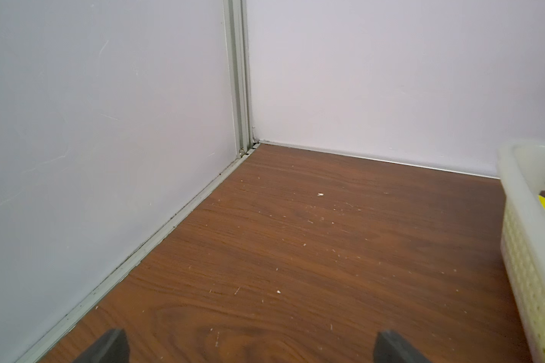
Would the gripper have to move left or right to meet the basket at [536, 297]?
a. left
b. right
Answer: b.
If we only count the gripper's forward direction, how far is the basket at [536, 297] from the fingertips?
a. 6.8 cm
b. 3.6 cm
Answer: a.
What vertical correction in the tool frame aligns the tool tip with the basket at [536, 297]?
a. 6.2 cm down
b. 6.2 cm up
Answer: a.
